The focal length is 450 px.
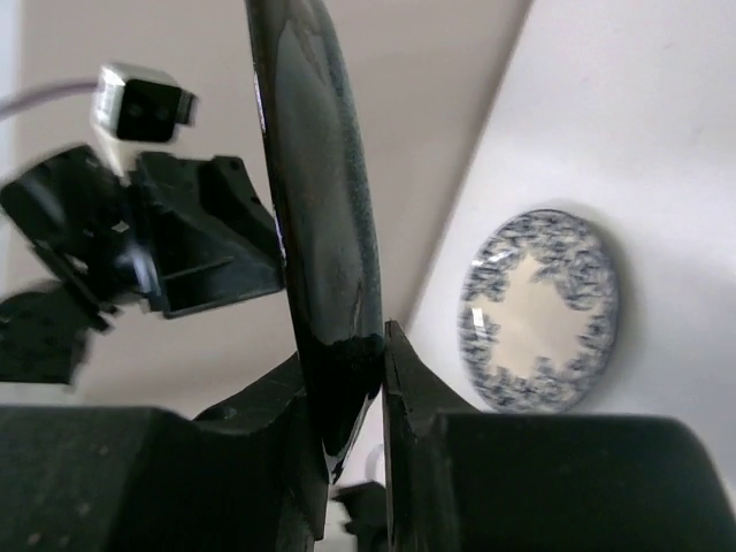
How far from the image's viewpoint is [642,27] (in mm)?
422

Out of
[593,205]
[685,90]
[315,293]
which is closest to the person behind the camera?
[315,293]

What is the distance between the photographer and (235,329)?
0.661 m

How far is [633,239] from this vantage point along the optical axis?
39.1 centimetres

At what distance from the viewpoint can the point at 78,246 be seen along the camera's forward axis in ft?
0.996

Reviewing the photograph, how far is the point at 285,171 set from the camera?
3.21 inches

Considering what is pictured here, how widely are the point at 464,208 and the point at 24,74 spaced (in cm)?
52.9

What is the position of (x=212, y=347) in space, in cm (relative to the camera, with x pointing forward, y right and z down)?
(66.2, -24.4, 11.1)

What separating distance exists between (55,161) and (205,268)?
0.147 meters

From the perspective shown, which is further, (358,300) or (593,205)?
(593,205)

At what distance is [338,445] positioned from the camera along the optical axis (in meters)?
0.105

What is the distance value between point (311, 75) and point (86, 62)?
20.45 inches

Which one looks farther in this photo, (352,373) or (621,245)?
(621,245)

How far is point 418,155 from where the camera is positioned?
0.636 m

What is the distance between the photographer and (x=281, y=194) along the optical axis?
0.081 m

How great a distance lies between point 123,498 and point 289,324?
0.668 m

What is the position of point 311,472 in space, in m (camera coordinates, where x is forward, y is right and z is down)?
(0.082, -0.012, 0.036)
